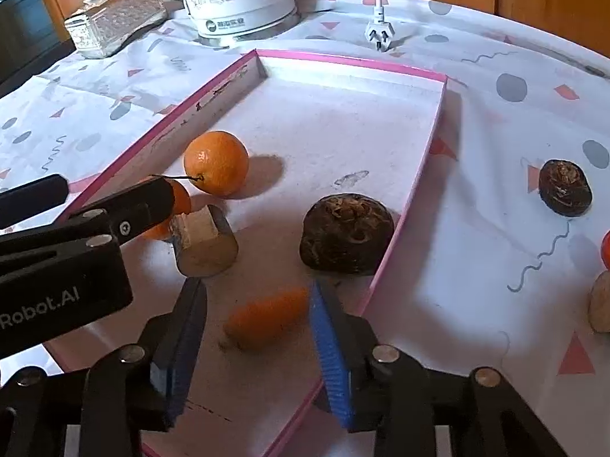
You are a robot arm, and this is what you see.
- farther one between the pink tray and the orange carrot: The pink tray.
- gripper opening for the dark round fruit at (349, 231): 1.7 in.
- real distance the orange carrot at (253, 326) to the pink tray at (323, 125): 6.6 in.
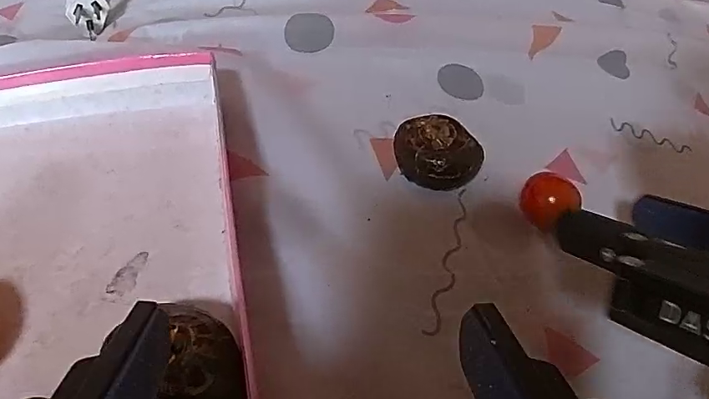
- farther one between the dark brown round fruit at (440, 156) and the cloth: The cloth.
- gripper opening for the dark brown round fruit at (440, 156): 1.7 in.
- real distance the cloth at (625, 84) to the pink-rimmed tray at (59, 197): 14.6 in.
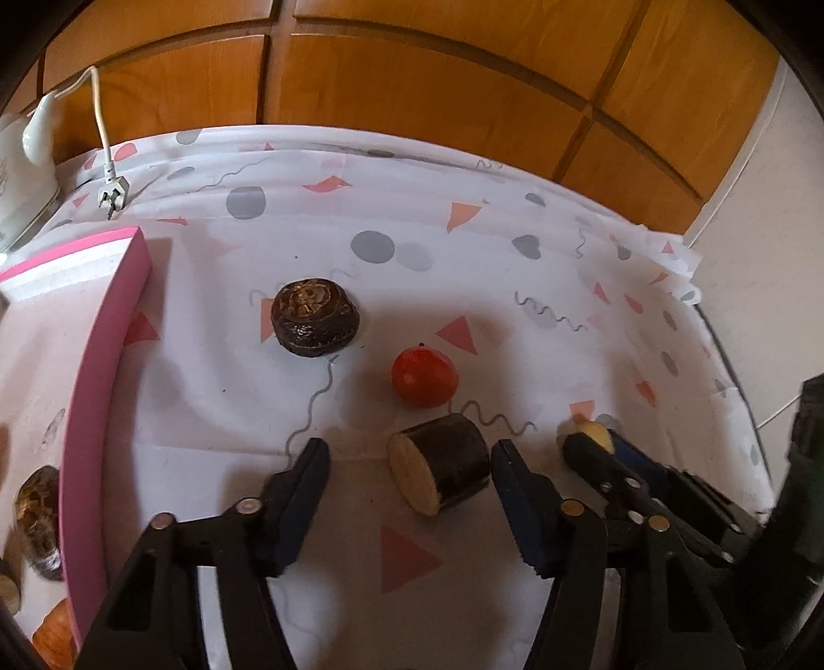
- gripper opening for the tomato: 1.2 in.
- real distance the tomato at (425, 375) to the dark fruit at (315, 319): 2.2 in.
